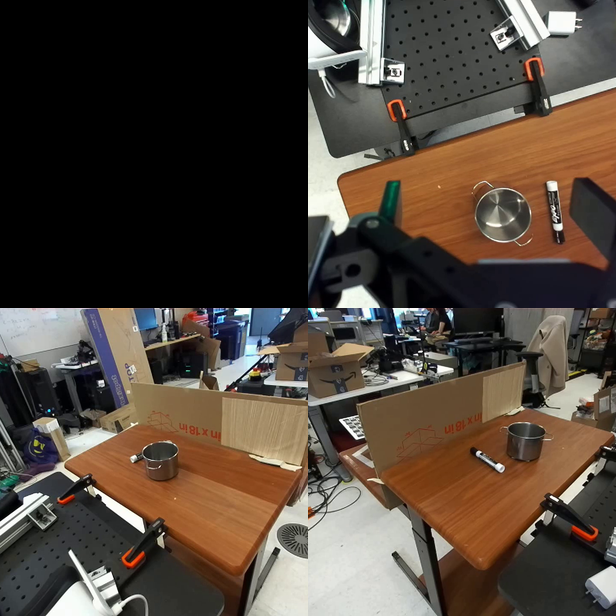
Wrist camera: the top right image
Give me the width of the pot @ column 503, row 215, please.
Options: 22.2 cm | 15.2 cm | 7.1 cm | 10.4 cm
10.4 cm

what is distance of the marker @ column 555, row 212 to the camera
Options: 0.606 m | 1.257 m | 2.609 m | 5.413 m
0.606 m

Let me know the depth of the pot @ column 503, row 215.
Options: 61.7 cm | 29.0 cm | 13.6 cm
61.7 cm

